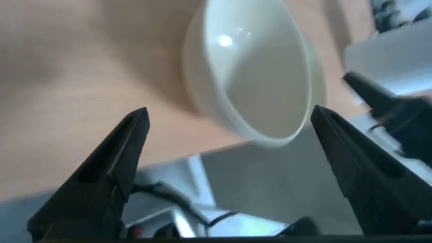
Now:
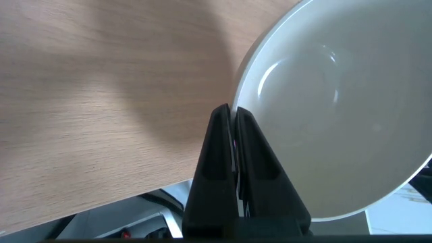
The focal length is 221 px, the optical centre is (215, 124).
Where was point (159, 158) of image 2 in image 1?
[172, 135]
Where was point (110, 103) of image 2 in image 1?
[133, 91]
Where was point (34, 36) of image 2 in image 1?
[77, 41]
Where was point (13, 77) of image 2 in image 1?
[66, 72]
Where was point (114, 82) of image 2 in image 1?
[135, 75]
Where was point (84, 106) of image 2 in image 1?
[115, 93]
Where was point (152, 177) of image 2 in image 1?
[167, 149]
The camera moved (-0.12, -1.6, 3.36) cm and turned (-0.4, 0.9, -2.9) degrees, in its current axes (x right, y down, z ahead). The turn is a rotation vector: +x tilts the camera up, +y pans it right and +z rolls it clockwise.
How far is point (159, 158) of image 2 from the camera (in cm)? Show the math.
In image 1: (172, 135)
Lens distortion: small
With the camera's turn undone = (172, 135) rotated by (0.4, -0.9, 2.9) degrees = (168, 131)
Parallax in y = 131 - 158 = -27 px
Pixels from centre = 131 - 124 = 7 px
Depth = (focal length * move down - pixels from centre * move ahead) / parallax = (221 * (-1.6) - 7 * 3.36) / (-27) = (-353.6 - 23.52) / (-27) = -377.12 / (-27) = 14.0 cm
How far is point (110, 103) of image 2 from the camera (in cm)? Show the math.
In image 1: (133, 91)
Lens distortion: small
With the camera's turn undone = (133, 91) rotated by (0.4, -0.9, 2.9) degrees = (131, 85)
Parallax in x = 131 - 110 = 21 px
Pixels from centre = 131 - 215 = -84 px
Depth = (focal length * move right - pixels from centre * move ahead) / parallax = (221 * (-0.12) - (-84) * 3.36) / 21 = (-26.52 - (-282.24)) / 21 = 255.72 / 21 = 12.2 cm
